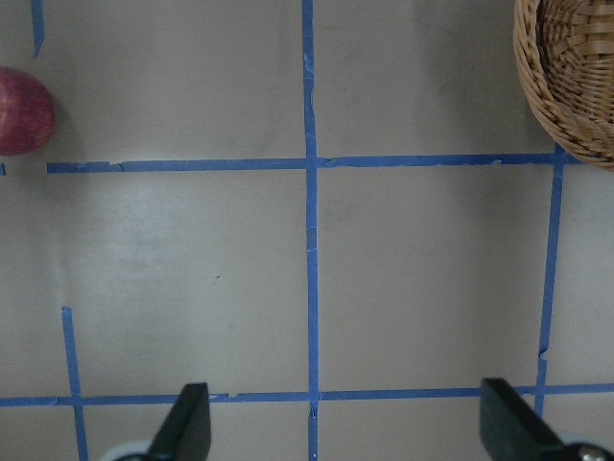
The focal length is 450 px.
<question>Compute the depth of the red apple in camera coordinates. In millimetres, please.</question>
<answer>Around 364 millimeters.</answer>
<question>Would the gripper still be short of the wicker basket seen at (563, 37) after advancing 600 millimeters in the direction it points?</question>
<answer>No.</answer>
<question>For alignment with the wicker basket, how should the TCP move sideways and vertically in the tool frame? In millimetres, please.</question>
<answer>I'd say 214 millimeters right and 202 millimeters up.</answer>
<question>Teleop check: in the wrist view, should I jog up or down to line up with the red apple, and how far? In millimetres, please.</question>
<answer>Around 139 millimeters up, I think.</answer>
<question>Tell me if the red apple is further right than the fingers.</question>
<answer>No.</answer>
